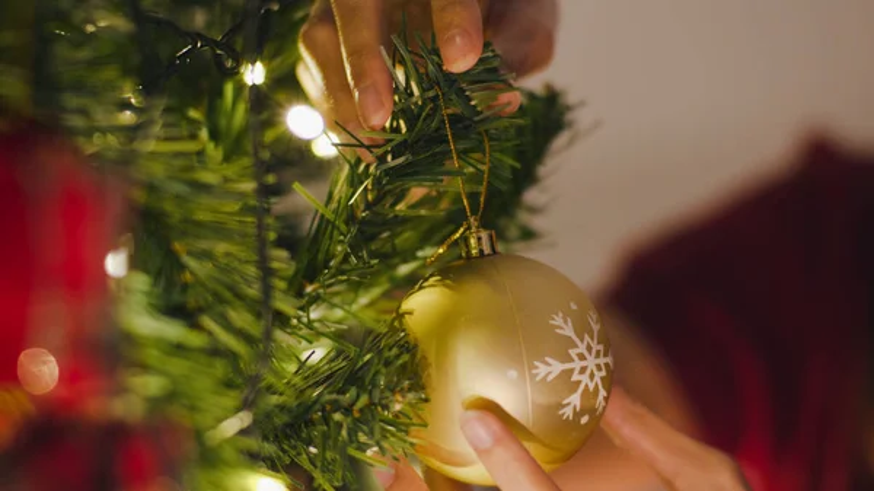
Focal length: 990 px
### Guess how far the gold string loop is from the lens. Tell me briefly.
11.5 inches.

